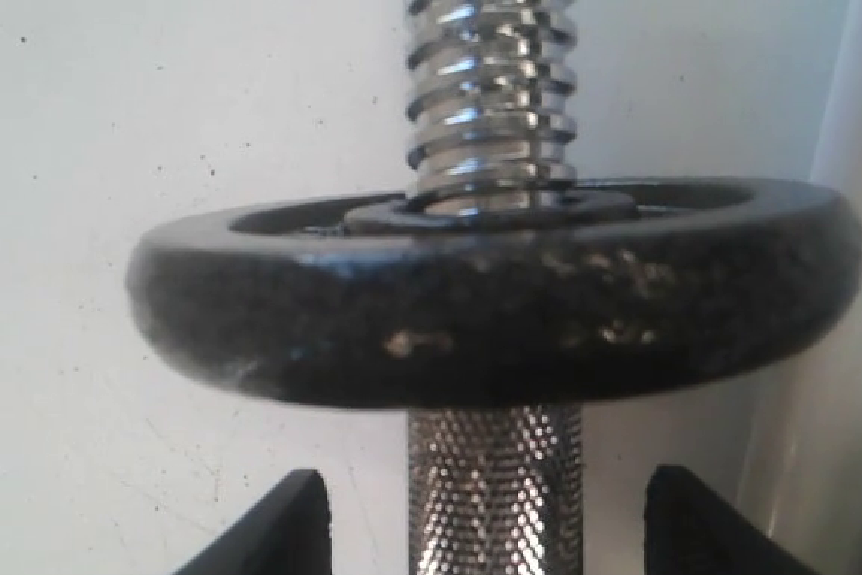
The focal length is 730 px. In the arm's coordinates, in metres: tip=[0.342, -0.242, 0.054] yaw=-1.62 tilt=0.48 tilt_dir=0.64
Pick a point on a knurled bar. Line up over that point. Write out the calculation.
Knurled bar: at (493, 554)
Spot straight below the gripper: (486, 521)
Gap right in the image ~ 0.009 m
Gap up in the image ~ 0.002 m
Image right, in the arm's axes = (cos(yaw), sin(yaw)) = (cos(-1.62), sin(-1.62)) = (-0.049, -0.999)
Image up, in the arm's axes = (-sin(yaw), cos(yaw)) = (0.999, -0.049)
Move = gap right * image right + gap up * image up = 0.009 * (-0.049, -0.999) + 0.002 * (0.999, -0.049) = (0.002, -0.009) m
New position = tip + move = (0.342, -0.242) + (0.002, -0.009) = (0.344, -0.251) m
Distance to move = sqrt(0.002**2 + (-0.009)**2) = 0.009 m
Lined up already (within 0.02 m)? 0.009 < 0.02, so yes
